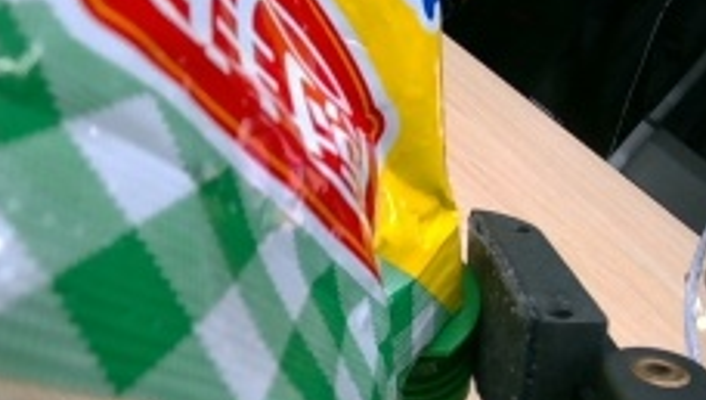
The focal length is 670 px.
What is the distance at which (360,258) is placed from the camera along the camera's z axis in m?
0.072

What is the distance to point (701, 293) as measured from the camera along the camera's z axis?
5.61 inches

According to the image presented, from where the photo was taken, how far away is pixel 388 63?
110mm

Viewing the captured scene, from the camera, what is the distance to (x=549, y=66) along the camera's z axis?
1.908 m

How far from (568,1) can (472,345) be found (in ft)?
6.319

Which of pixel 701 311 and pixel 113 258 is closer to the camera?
pixel 113 258

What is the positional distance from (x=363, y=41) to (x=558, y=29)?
1.911 m

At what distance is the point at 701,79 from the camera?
154.5 centimetres

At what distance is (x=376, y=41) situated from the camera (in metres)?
0.108

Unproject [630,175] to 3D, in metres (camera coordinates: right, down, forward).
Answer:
(0.692, -0.061, 1.686)

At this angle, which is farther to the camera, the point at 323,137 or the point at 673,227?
the point at 673,227

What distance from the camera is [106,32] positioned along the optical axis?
5.2 cm

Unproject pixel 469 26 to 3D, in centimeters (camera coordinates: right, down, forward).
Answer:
(35.2, -52.5, 206.4)

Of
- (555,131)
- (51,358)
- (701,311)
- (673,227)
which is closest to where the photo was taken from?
(51,358)

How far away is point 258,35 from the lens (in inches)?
2.93

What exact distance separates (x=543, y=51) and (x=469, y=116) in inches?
60.86

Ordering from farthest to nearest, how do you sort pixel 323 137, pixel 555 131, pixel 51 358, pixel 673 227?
pixel 555 131 > pixel 673 227 > pixel 323 137 > pixel 51 358

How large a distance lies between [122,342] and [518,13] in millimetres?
2053

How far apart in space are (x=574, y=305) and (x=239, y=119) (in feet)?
0.151

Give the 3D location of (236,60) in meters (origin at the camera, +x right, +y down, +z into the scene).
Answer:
(-0.012, -0.014, 0.068)

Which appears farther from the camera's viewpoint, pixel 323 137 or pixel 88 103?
pixel 323 137

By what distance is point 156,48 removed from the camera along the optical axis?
0.056m

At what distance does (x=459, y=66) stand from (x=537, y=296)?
0.482m
